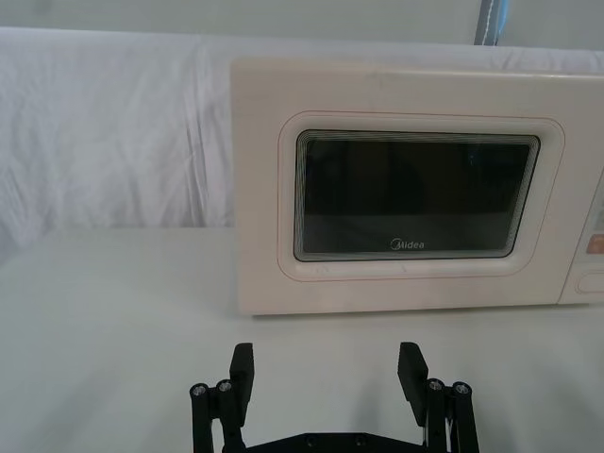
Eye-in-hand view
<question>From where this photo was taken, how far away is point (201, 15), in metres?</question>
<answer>0.806 m</answer>
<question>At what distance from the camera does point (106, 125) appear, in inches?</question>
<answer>24.4 in</answer>
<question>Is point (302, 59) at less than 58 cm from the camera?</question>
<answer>Yes</answer>
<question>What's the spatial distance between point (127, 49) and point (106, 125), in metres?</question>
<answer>0.126 m</answer>
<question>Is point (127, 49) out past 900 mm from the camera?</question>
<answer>No</answer>
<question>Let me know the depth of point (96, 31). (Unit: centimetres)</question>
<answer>58.9 cm</answer>
